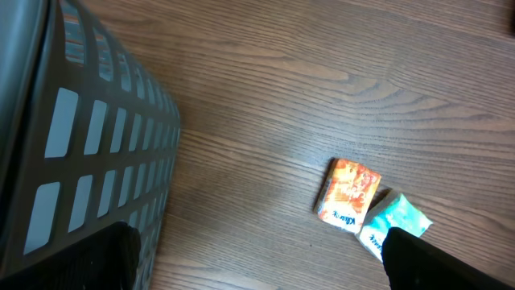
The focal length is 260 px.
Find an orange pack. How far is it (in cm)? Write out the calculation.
Position in the image: (349, 188)
Opposite edges: (334, 225), (359, 164)
Size in the image = √((359 − 334)² + (225 − 164)²) = 66 px
Physical size ≈ 7.7 cm
Depth = focal length × physical size ÷ size in the image = 260 × 7.7 ÷ 66 = 30.3 cm
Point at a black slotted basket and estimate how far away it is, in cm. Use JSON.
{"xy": [88, 157], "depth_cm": 12.0}
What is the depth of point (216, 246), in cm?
33.5
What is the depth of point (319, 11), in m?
0.333
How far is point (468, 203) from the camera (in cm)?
32.6
